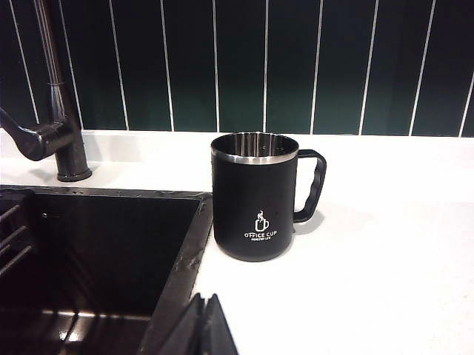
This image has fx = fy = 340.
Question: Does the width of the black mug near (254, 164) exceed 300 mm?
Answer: no

